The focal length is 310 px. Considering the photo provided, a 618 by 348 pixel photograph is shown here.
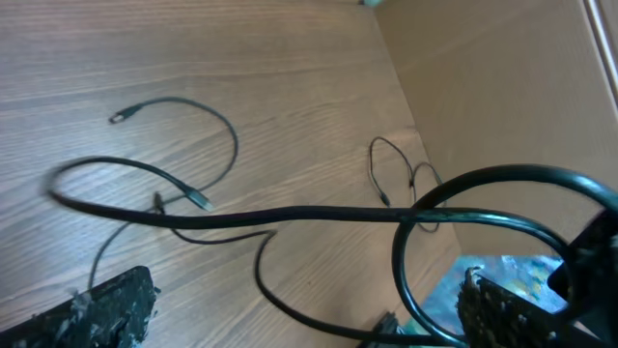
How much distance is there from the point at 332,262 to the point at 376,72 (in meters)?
0.542

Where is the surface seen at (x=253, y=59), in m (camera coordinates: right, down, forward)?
(-0.111, -0.225, 0.614)

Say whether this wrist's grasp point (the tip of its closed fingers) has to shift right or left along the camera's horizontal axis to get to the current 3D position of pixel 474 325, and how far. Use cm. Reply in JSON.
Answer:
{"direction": "right", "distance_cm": 4.7}

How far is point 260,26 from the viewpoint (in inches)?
25.33

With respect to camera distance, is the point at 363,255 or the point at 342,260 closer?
the point at 342,260

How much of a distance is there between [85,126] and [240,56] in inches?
11.64

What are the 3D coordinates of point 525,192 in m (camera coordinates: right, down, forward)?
(0.559, 0.048, 0.807)

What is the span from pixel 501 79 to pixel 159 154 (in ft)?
2.568

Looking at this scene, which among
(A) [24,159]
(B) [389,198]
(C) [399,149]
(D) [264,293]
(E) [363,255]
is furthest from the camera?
(C) [399,149]

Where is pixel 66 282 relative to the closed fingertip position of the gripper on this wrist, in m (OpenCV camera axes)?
(-0.289, 0.095, 0.274)

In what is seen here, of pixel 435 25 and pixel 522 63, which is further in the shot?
pixel 435 25

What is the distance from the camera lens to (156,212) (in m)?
0.448

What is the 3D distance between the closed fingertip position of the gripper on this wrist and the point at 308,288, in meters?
0.522

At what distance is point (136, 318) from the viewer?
0.284ft

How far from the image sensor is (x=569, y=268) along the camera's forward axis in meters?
0.162

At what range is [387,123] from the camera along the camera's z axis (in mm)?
861

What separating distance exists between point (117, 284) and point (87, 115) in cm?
43.5

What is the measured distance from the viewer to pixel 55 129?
1.289 feet

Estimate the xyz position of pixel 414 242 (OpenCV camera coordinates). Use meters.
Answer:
(0.276, 0.179, 0.827)

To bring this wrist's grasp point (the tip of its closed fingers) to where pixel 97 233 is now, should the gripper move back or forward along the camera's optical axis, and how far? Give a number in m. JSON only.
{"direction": "forward", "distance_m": 0.303}

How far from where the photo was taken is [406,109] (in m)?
0.934

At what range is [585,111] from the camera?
2.220 ft

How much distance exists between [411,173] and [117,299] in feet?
2.862

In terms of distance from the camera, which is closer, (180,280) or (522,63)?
(180,280)

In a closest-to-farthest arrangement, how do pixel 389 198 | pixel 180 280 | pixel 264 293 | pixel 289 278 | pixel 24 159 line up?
pixel 24 159 < pixel 180 280 < pixel 264 293 < pixel 289 278 < pixel 389 198

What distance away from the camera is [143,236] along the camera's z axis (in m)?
0.431

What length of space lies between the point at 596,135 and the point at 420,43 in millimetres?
465
